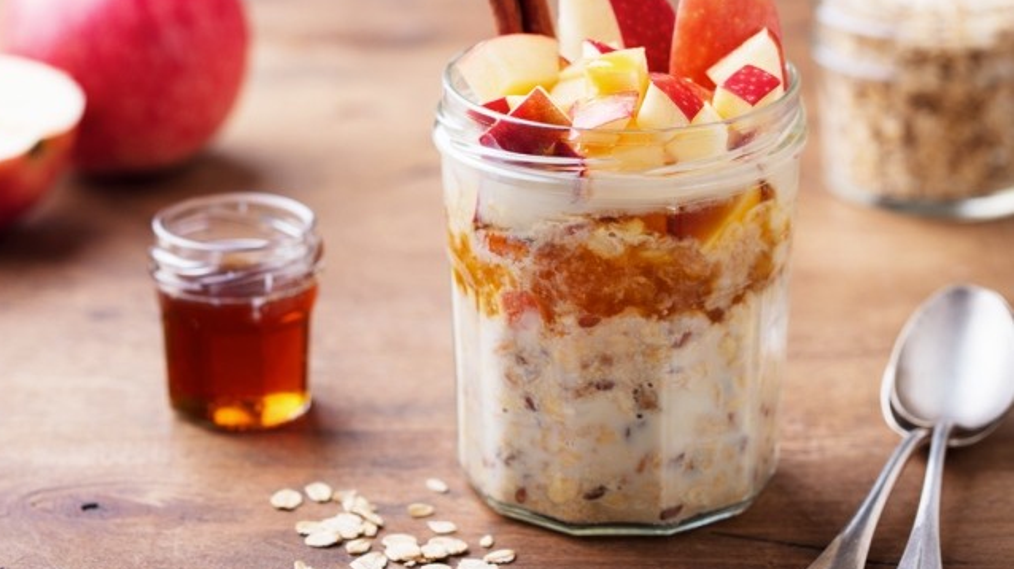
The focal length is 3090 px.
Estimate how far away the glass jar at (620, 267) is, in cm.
71.1
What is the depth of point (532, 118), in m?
0.70
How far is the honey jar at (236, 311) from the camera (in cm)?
77.6
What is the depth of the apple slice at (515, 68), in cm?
71.6
